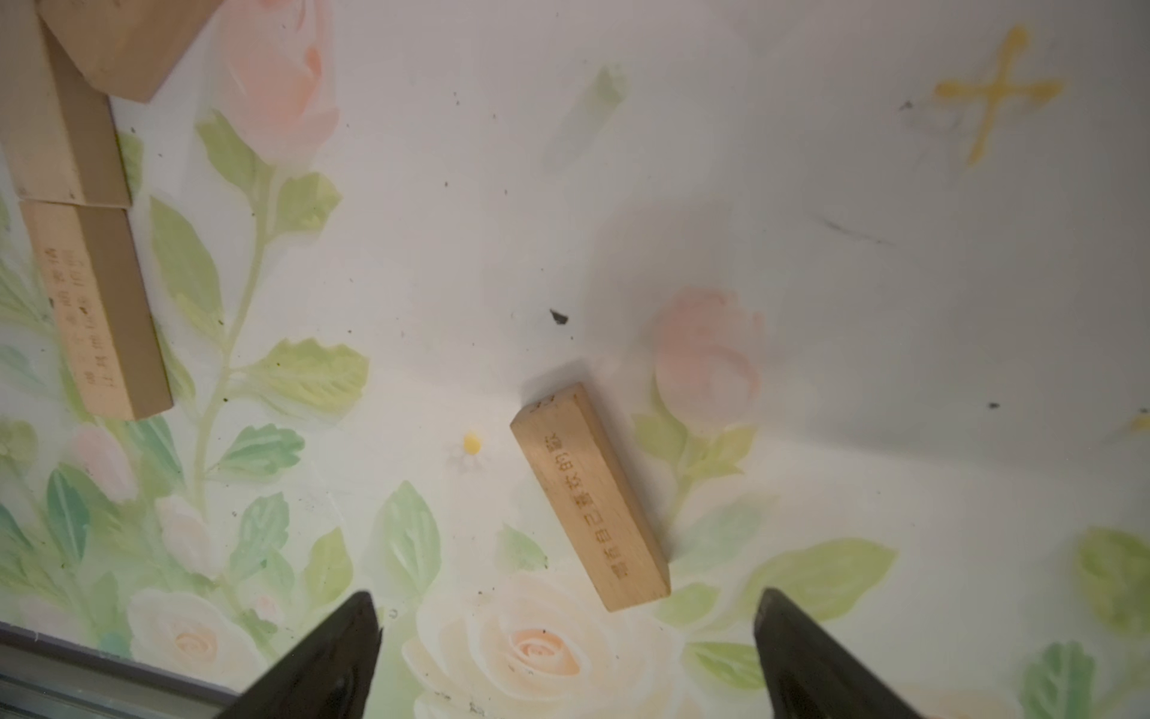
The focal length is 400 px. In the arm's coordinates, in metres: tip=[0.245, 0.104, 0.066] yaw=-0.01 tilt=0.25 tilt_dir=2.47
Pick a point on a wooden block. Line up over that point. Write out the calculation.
Wooden block: pixel (557, 428)
Going straight down, the gripper lands at: (594, 487)
Error right in the picture ≈ -0.013 m
Error up in the picture ≈ 0.020 m
Picture right, in the arm's axes = (cos(yaw), sin(yaw)) = (cos(-0.01), sin(-0.01)) = (1.000, -0.010)
Picture up, in the arm's axes = (-sin(yaw), cos(yaw)) = (0.010, 1.000)
Move = error right · picture right + error up · picture up = -0.013 · (1.000, -0.010) + 0.020 · (0.010, 1.000) = (-0.013, 0.020) m
Target = tip + move = (0.245, 0.104) + (-0.013, 0.020) = (0.232, 0.124) m
Length of the move = √((-0.013)² + 0.020²) = 0.024 m
Lined up already (within 0.02 m)? 0.024 ≥ 0.02, so no
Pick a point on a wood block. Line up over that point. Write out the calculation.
Wood block: pixel (126, 41)
Going straight down, the gripper lands at: (594, 487)
Error right in the picture ≈ -0.146 m
Error up in the picture ≈ 0.131 m
Picture right, in the arm's axes = (cos(yaw), sin(yaw)) = (cos(-0.01), sin(-0.01)) = (1.000, -0.010)
Picture up, in the arm's axes = (-sin(yaw), cos(yaw)) = (0.010, 1.000)
Move = error right · picture right + error up · picture up = -0.146 · (1.000, -0.010) + 0.131 · (0.010, 1.000) = (-0.145, 0.132) m
Target = tip + move = (0.245, 0.104) + (-0.145, 0.132) = (0.100, 0.236) m
Length of the move = √((-0.145)² + 0.132²) = 0.196 m
Lined up already (within 0.02 m)? 0.196 ≥ 0.02, so no
